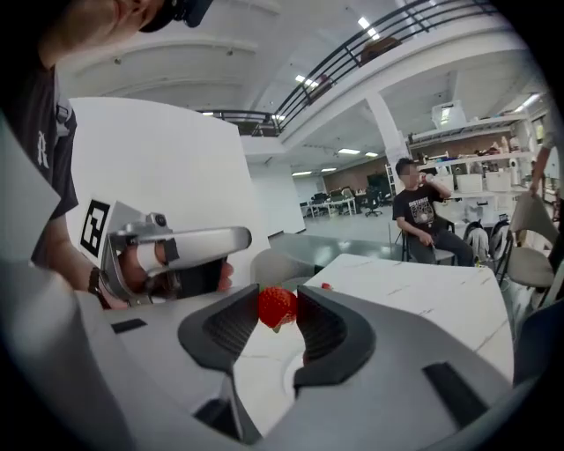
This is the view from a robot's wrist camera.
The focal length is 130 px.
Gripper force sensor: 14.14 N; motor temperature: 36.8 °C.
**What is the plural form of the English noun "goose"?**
The plural form of "goose" is "geese".

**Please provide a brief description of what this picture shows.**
A gripper holds a red, strawberry-like object above a white table in a bright indoor workspace, with one person holding a gripper device on the left and another seated in the background.

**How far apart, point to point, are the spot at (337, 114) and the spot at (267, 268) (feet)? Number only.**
8.4

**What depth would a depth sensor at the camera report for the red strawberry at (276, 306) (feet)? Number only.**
0.3

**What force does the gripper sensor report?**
14.14 N

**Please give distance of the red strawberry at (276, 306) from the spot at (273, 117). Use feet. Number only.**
13.9

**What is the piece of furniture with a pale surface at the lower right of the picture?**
A white table

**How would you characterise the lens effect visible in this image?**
Wide-angle fisheye distortion with dark corners

